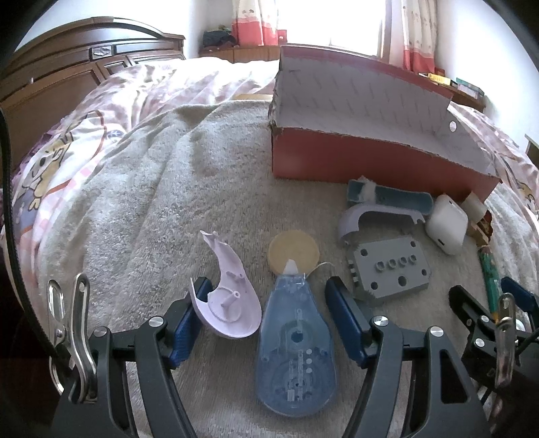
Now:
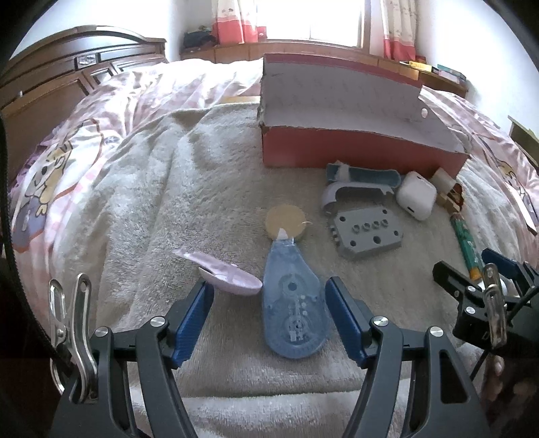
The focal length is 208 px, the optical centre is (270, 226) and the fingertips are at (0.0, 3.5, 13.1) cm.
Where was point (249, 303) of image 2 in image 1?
[238, 354]
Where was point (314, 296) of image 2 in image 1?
[322, 349]
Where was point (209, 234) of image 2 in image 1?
[198, 259]
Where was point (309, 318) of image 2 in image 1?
[313, 376]
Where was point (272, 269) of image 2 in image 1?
[273, 311]
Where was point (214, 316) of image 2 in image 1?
[195, 359]
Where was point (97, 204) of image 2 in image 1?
[82, 206]
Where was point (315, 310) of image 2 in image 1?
[321, 365]
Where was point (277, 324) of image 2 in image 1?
[272, 380]
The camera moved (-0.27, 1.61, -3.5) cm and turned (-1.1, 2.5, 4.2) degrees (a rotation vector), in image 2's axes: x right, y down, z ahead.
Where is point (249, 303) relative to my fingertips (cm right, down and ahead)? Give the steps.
Same point in image 1: (238, 354)
Lens distortion: too large to triangulate
Depth ≈ 13.2 cm
Right of the camera ≈ -1.4 cm
Down from the camera ≈ 5.2 cm
Offset = (right, down, depth) − fingertips = (-1.4, 5.2, 13.2) − (0.0, 3.5, 13.1) = (-1.4, 1.7, 0.1) cm
Would the fingertips close on that exact spot? maybe
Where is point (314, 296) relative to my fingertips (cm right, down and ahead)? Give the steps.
Same point in image 1: (322, 349)
Lens distortion: too large to triangulate
Depth ≈ 12.0 cm
Right of the camera ≈ 2.7 cm
Down from the camera ≈ 4.3 cm
Offset = (right, down, depth) − fingertips = (2.7, 4.3, 12.0) − (0.0, 3.5, 13.1) = (2.7, 0.8, -1.1) cm
Would the fingertips close on that exact spot? maybe
